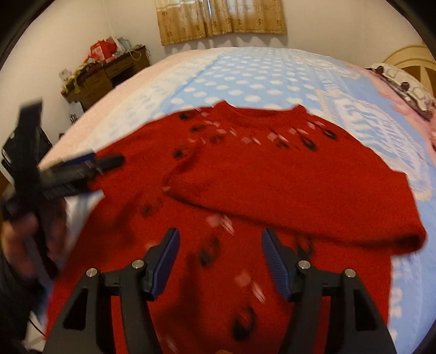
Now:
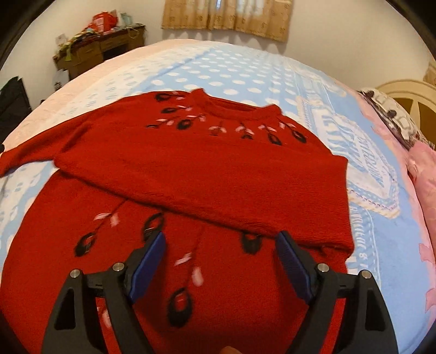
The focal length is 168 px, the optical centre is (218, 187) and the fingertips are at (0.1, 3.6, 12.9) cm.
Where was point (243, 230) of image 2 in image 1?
[295, 236]
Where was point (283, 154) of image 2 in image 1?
[320, 156]
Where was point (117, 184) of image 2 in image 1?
[162, 209]
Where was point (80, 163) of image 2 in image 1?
[121, 192]
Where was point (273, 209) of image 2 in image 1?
[321, 212]
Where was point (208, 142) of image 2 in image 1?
[245, 156]
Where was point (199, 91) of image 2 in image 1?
[222, 104]
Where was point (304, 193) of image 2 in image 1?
[347, 193]
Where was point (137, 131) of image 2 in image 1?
[170, 154]
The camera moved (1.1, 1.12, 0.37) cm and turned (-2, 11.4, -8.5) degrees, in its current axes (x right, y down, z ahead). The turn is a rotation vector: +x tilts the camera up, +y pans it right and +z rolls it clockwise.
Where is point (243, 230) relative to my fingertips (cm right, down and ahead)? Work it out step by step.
In image 1: (295, 236)
Lens distortion: too large to triangulate
Depth: about 13.5 cm
Right of the camera = (x - centre x) * depth / focal length = (243 - 218) * 13.5 / 168 = 2.0 cm
Down from the camera = (y - centre y) * depth / focal length = (230 - 187) * 13.5 / 168 = 3.5 cm
Offset = (right, down, depth) - fingertips = (2.0, 3.5, 13.5) - (0.1, 3.6, 12.9) = (1.9, -0.1, 0.6) cm
Would closing now pinch that exact spot? maybe
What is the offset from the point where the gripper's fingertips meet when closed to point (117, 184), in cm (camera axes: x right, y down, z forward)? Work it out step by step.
In image 1: (162, 209)
Lens distortion: too large to triangulate
Depth: about 14.2 cm
Right of the camera: about -9.9 cm
Down from the camera: about -0.3 cm
Offset = (right, down, depth) - fingertips = (-9.9, -0.3, 14.2) - (0.1, 3.6, 12.9) = (-10.0, -3.9, 1.3) cm
Would closing now pinch that exact spot? no
